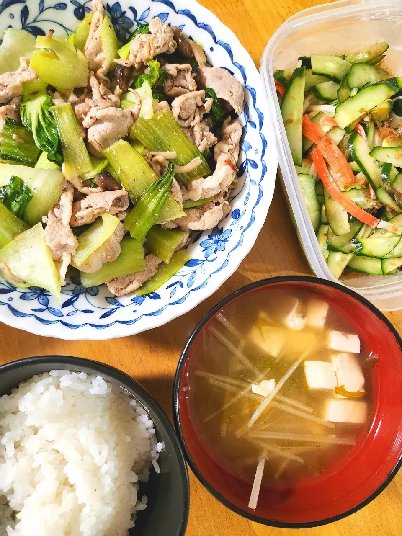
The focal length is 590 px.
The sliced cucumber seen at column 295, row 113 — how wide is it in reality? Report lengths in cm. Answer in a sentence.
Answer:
The estimated width of the sliced cucumber seen at column 295, row 113 is 1.1 cm.
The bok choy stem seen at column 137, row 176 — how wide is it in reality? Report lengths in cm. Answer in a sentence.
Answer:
The estimated width of the bok choy stem seen at column 137, row 176 is 1.5 cm.
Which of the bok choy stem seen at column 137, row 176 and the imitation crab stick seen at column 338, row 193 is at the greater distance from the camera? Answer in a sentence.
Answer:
Comparing the bok choy stem seen at column 137, row 176 with the imitation crab stick seen at column 338, row 193, the object at greater depth is the imitation crab stick.
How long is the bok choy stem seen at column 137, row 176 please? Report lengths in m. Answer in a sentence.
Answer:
The true length of the bok choy stem seen at column 137, row 176, not its pixel size, is 0.045 m.
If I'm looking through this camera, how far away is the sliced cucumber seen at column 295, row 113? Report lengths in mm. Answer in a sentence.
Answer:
The sliced cucumber seen at column 295, row 113 is at a depth of 313 mm.
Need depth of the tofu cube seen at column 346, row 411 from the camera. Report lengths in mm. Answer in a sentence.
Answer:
In this image, the depth of the tofu cube seen at column 346, row 411 is roughly 307 mm.
